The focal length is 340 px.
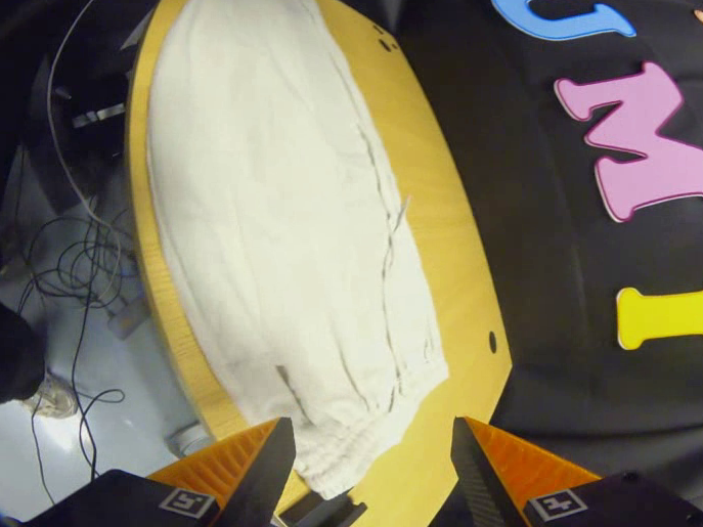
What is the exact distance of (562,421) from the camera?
681 millimetres

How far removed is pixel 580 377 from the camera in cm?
65.0

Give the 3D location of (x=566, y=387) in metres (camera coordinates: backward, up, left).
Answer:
(-0.681, -0.372, -0.573)

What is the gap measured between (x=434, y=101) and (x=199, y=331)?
2.847ft

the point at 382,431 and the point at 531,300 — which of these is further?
the point at 531,300

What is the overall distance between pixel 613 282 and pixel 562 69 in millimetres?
582

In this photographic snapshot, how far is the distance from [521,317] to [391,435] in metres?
0.624

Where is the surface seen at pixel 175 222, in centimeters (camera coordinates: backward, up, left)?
(-18.9, 3.1, 11.4)

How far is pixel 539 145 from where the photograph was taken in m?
0.623

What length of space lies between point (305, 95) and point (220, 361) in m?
0.332

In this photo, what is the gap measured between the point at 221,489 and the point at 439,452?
1.306ft

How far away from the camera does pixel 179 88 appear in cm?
19.6

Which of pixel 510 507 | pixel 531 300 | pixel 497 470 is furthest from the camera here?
pixel 531 300

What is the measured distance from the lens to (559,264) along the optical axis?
655 mm

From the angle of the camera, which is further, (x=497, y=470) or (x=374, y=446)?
(x=374, y=446)

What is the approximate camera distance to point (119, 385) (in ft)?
2.052

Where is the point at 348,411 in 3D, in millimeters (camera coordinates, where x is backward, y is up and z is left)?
(-256, -145, 5)

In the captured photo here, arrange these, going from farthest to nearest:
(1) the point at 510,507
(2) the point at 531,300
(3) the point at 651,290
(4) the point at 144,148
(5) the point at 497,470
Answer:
(2) the point at 531,300 > (3) the point at 651,290 > (4) the point at 144,148 > (5) the point at 497,470 > (1) the point at 510,507

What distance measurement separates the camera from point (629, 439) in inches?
20.64

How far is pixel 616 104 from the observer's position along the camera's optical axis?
0.454 m

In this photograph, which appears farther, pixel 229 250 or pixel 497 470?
pixel 229 250

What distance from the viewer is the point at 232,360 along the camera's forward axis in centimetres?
19.9

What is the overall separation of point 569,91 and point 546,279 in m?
0.526
